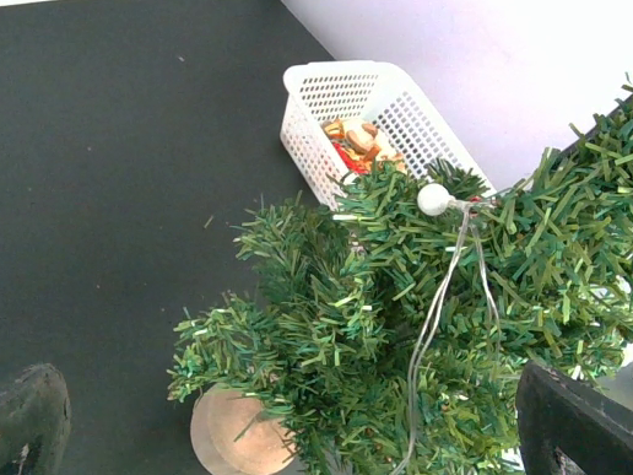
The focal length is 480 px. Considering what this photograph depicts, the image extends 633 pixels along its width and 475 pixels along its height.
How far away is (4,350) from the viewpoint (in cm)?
40.1

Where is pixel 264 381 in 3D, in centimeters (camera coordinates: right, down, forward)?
(-3.3, 9.1, 30.6)

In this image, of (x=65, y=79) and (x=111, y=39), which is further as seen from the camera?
(x=111, y=39)

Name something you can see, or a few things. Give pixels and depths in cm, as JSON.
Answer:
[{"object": "basket", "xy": [317, 131], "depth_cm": 59.4}, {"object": "tree", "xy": [389, 259], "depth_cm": 24.1}]

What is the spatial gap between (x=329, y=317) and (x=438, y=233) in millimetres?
67

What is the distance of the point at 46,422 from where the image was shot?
0.278 feet

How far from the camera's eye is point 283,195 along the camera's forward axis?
653 mm

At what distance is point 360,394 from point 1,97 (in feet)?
1.66

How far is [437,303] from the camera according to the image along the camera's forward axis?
0.20 metres

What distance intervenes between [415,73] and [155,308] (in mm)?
651

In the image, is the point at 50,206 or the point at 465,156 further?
the point at 465,156

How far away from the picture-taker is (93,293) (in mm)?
463

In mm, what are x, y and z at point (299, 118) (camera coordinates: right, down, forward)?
(-22, -155, 626)

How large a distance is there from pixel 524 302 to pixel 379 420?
112 millimetres

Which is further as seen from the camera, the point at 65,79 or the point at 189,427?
the point at 65,79

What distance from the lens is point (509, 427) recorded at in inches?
8.32

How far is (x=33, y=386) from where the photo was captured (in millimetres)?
81

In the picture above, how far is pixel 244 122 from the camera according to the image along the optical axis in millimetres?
690
